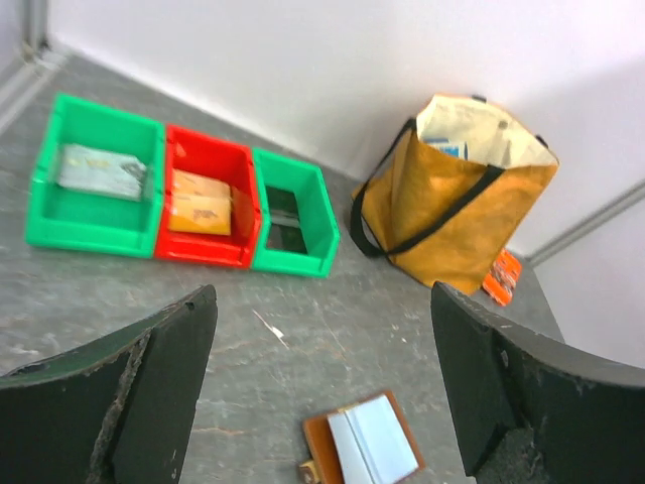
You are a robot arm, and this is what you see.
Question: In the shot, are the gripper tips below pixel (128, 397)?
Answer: no

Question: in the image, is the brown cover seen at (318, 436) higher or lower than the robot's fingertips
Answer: lower

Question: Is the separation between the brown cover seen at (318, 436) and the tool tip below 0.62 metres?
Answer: yes

